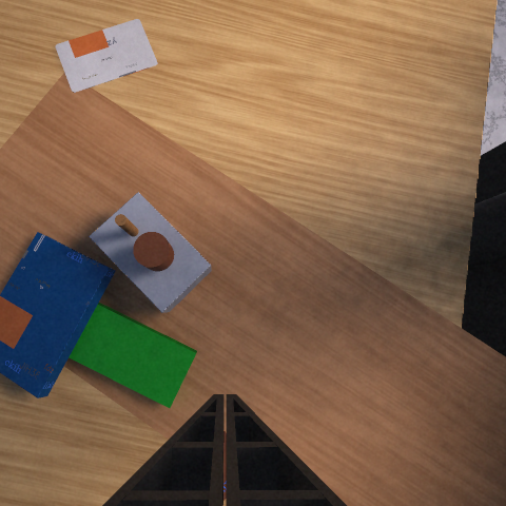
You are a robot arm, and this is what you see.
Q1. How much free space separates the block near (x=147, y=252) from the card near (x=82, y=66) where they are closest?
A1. 131 mm

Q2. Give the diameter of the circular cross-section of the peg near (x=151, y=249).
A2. 25 mm

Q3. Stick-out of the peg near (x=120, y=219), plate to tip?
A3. 37 mm

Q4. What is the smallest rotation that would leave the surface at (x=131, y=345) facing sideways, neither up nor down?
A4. 90 deg

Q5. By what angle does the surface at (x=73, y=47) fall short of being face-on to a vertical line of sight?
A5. 0 deg

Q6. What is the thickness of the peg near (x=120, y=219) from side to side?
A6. 8 mm

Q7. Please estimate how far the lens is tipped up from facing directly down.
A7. 11 deg

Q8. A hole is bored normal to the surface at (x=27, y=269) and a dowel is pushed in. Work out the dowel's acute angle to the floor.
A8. 76 deg

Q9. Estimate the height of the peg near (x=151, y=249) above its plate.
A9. 28 mm

